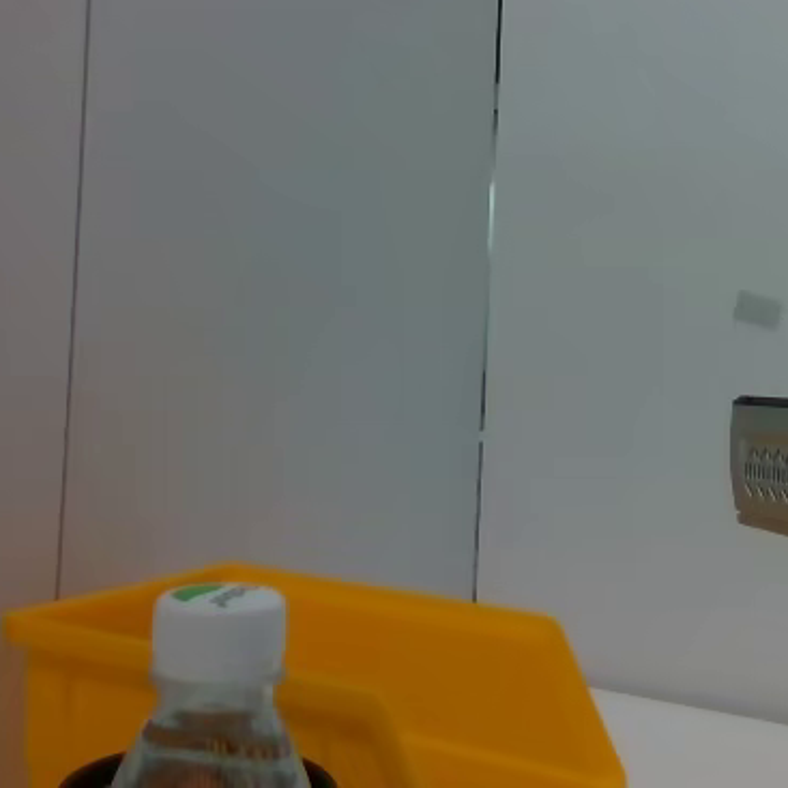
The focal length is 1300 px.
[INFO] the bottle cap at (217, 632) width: 0.03 m.
